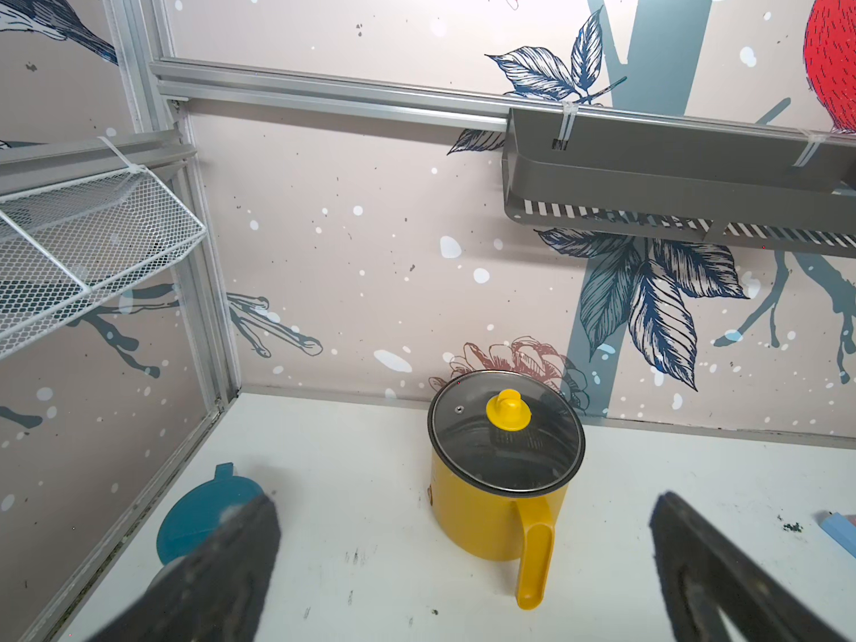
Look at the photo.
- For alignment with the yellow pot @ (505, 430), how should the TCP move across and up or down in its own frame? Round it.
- 4 centimetres to the right, then 21 centimetres down.
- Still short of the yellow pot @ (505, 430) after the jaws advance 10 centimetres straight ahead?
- Yes
